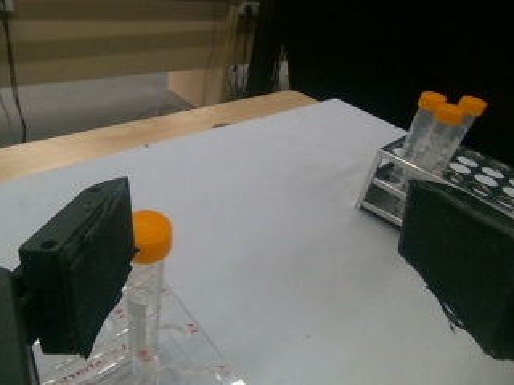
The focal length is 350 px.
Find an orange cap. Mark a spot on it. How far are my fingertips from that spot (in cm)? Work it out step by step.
Where the fingertips would meet: at (262, 198), depth ≈ 11.2 cm
Orange cap: at (150, 220), depth ≈ 14.0 cm
Ahead = object depth − fingertip depth = 14.0 − 11.2 = 2.8 cm
Right of the fingertips ≈ -4.2 cm
Down from the fingertips ≈ 0.9 cm
Total distance = √(ahead² + right² + down²) = √(2.8² + (-4.2)² + 0.9²) = 5.1 cm
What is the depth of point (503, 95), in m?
0.929
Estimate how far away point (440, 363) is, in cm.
24.0
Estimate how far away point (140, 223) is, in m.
0.138
